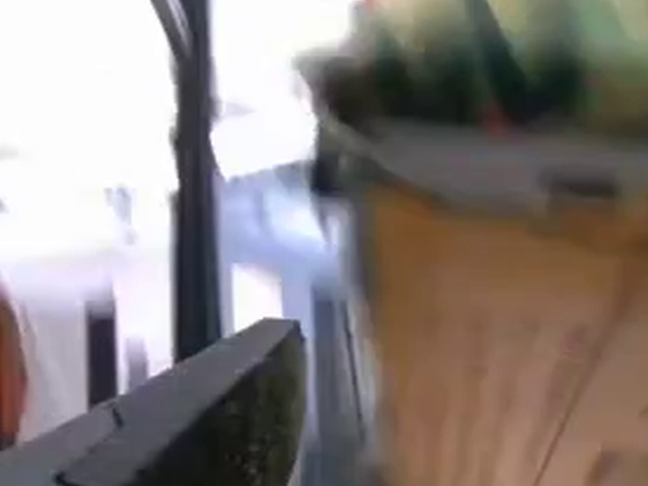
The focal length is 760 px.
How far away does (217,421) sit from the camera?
0.08 m

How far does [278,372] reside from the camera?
0.10 m

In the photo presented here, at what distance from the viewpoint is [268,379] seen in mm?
94

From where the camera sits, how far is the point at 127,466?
0.224 ft

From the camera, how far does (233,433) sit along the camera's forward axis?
0.282 ft

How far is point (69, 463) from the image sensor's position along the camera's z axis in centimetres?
6.9
